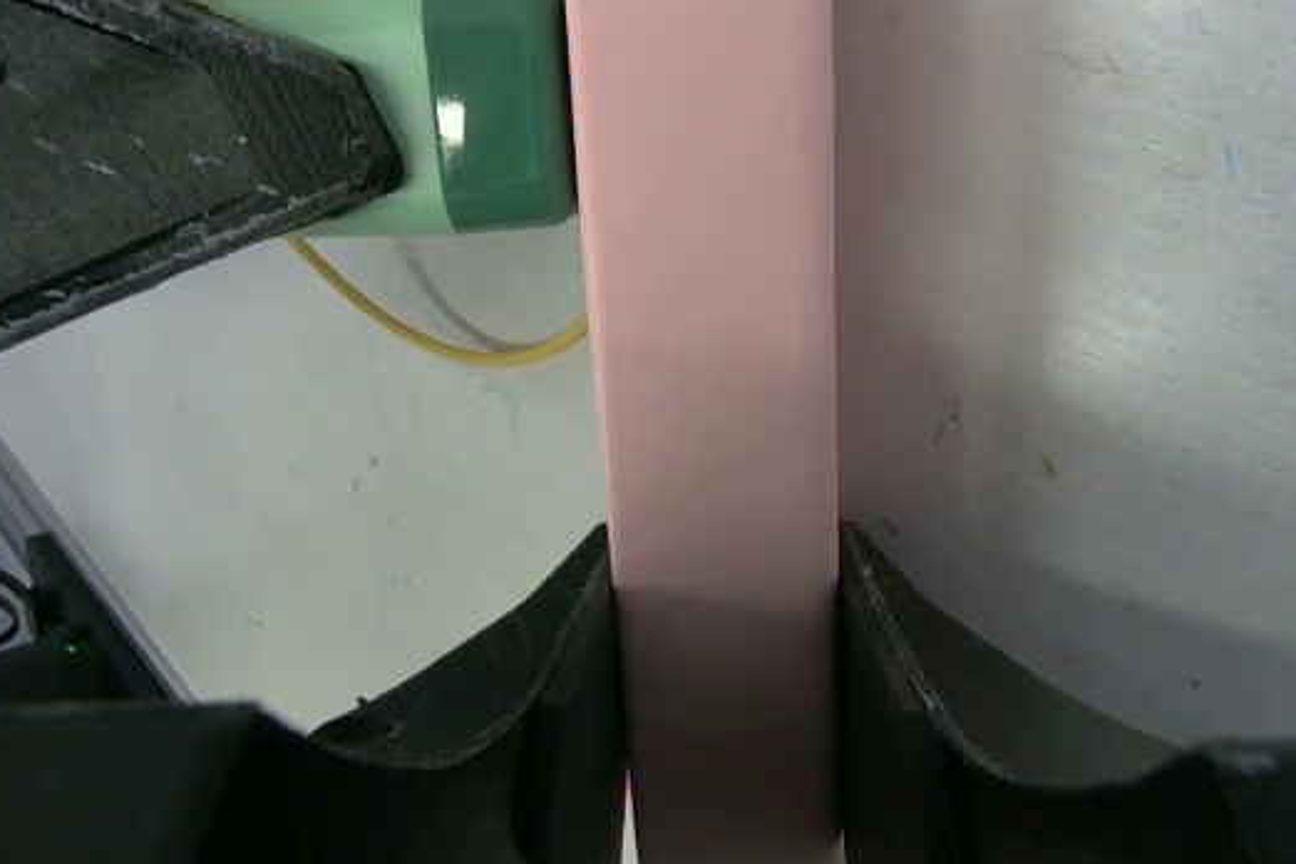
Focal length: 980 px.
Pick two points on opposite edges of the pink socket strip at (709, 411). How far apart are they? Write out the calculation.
Real size ≈ 2.5 cm
Edges: (605, 414), (836, 408)
Size in the image = √((836 - 605)² + (414 - 408)²) = 231 px
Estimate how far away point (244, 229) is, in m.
0.097
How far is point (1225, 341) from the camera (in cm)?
10.5
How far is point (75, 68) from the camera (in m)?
0.090
